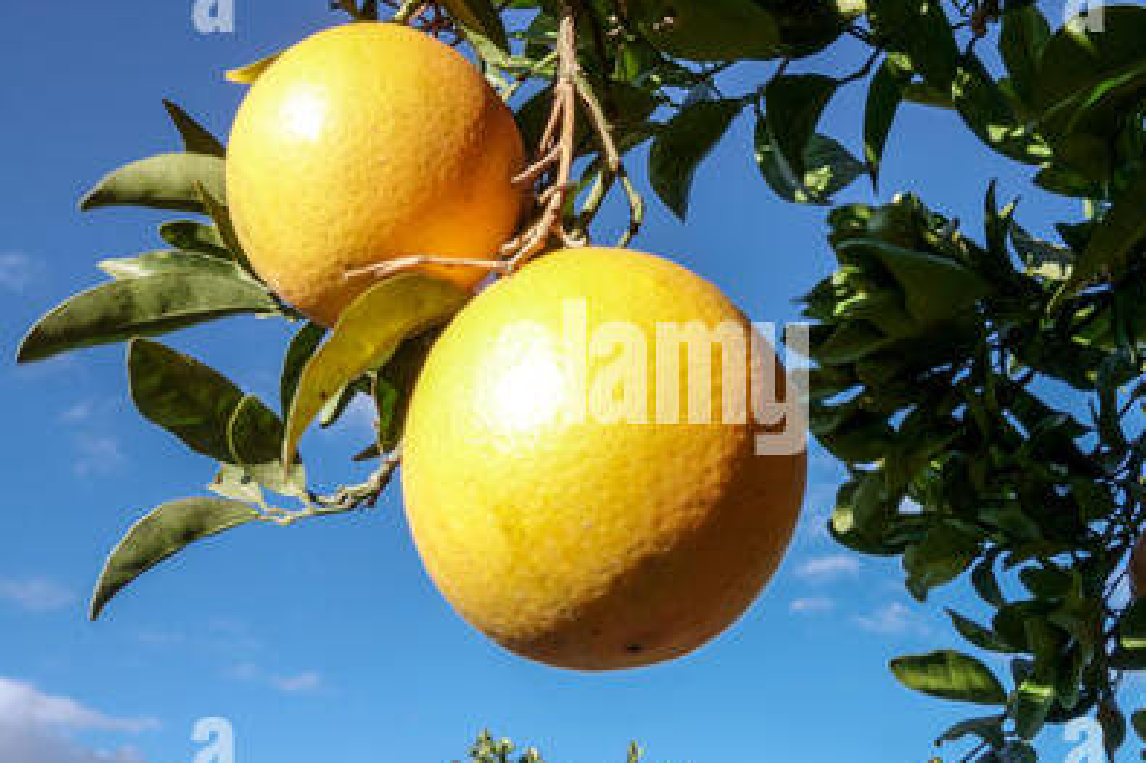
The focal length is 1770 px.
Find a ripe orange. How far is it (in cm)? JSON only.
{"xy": [599, 471], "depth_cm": 33.8}
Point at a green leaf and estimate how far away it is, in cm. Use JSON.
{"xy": [140, 311], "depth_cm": 41.4}
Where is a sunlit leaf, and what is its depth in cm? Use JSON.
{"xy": [163, 541], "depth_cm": 42.3}
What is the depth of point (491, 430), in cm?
34.1
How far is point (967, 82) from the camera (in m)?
0.537
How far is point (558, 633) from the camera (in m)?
0.348
